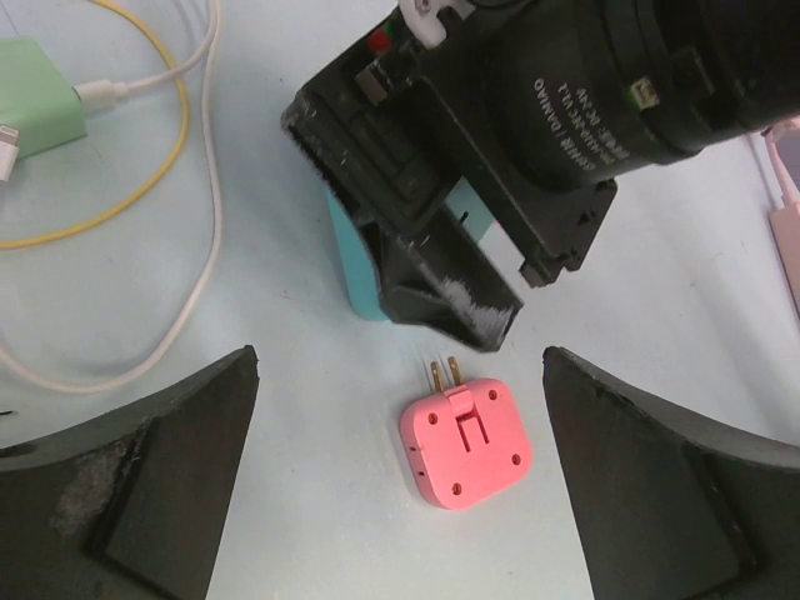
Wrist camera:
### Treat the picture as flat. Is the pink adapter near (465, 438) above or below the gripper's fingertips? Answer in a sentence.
In the picture, the pink adapter near (465, 438) is below the gripper's fingertips.

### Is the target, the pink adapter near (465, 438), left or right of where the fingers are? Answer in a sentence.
Compared with the jaws, the pink adapter near (465, 438) is off to the right.

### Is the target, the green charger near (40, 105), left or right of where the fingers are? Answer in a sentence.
Compared with the jaws, the green charger near (40, 105) is off to the left.

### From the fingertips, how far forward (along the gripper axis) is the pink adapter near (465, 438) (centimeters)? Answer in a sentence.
Depth-wise, along the approach, the pink adapter near (465, 438) lies in front of the fingers by 2.4 cm.

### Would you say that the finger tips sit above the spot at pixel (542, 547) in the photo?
Yes.

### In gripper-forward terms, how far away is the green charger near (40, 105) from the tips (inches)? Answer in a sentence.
Moving straight along its axis, the tool tip reaches the level of the green charger near (40, 105) after 4.3 in.

